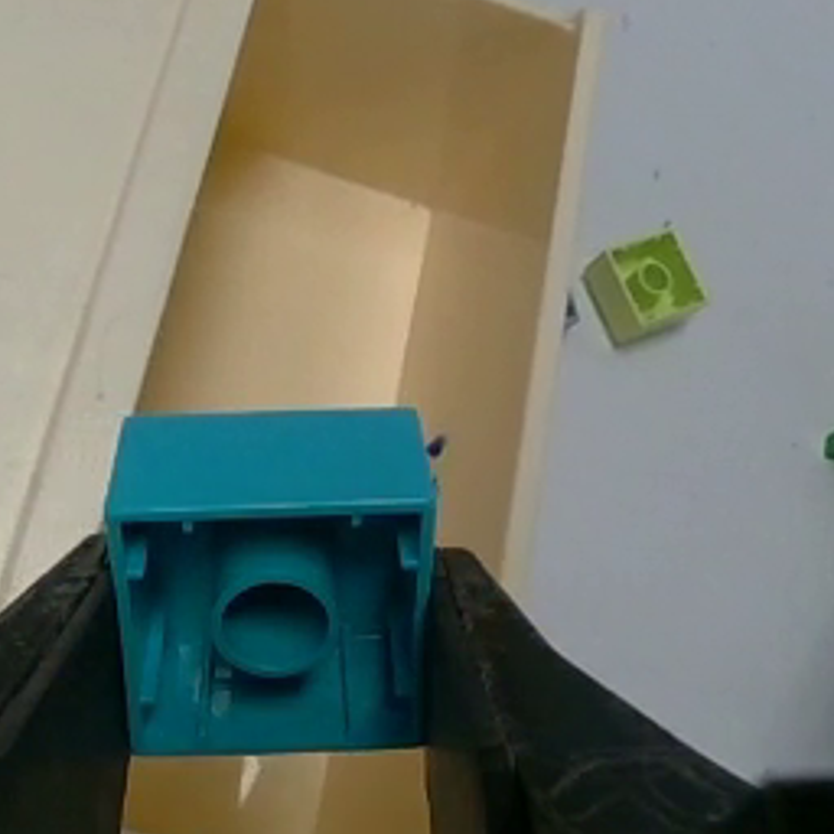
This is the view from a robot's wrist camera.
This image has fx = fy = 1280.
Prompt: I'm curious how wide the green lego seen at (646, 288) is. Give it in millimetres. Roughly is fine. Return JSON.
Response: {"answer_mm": 39}

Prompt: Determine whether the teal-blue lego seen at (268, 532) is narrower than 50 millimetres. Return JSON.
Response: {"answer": true}

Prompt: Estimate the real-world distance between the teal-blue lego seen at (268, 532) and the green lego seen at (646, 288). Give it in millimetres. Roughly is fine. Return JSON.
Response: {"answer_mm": 361}

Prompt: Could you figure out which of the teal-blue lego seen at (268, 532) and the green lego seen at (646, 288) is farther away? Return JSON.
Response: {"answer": "green lego"}

